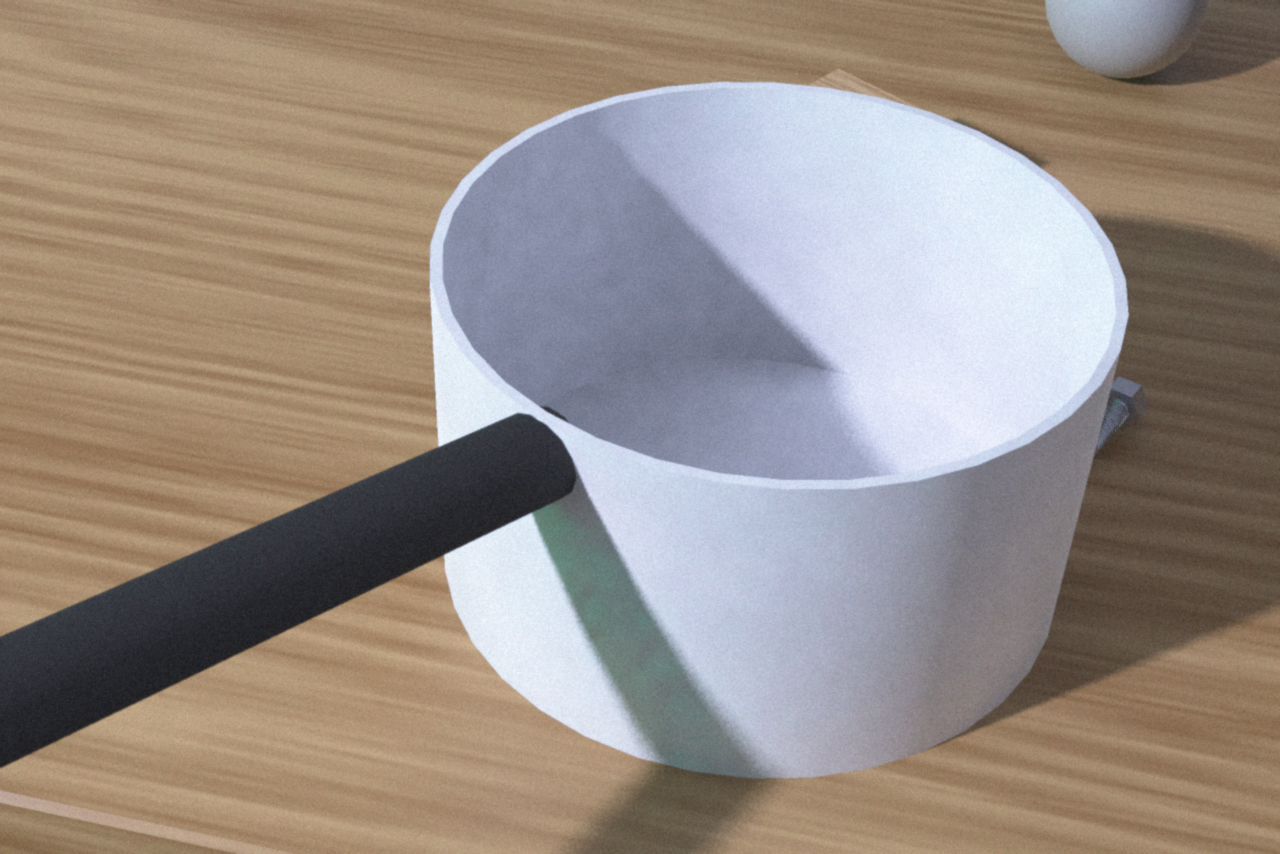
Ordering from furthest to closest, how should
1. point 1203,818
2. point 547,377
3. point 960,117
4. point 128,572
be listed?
point 960,117, point 547,377, point 128,572, point 1203,818

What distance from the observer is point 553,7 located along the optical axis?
845 millimetres

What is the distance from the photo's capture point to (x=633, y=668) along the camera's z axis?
1.772 ft

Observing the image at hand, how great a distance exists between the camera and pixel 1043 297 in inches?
23.84

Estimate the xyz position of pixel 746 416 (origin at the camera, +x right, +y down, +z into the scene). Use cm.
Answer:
(3.1, -0.3, 65.7)

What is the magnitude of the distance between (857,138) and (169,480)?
8.32 inches

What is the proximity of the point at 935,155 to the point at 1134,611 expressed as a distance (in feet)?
0.44

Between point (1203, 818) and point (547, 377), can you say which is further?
point (547, 377)

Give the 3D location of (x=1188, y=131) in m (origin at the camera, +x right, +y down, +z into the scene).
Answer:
(0.191, -0.103, 0.796)

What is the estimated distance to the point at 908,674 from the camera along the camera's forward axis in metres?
0.54

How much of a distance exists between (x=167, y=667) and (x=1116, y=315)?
0.805 ft

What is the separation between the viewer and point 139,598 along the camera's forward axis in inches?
16.93

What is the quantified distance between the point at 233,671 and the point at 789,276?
0.648 ft

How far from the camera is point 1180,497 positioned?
0.64 meters

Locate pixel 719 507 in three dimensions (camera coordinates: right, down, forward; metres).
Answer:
(0.017, 0.018, 0.499)

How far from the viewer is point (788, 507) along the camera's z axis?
49.7 cm

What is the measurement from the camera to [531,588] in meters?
0.55

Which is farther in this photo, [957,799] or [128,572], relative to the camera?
[128,572]

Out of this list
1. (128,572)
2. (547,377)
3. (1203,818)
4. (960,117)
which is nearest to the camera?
(1203,818)

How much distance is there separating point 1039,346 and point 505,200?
0.15m

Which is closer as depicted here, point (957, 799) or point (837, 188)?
point (957, 799)

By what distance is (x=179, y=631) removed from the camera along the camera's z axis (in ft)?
1.41

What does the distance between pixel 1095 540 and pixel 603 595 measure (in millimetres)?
166
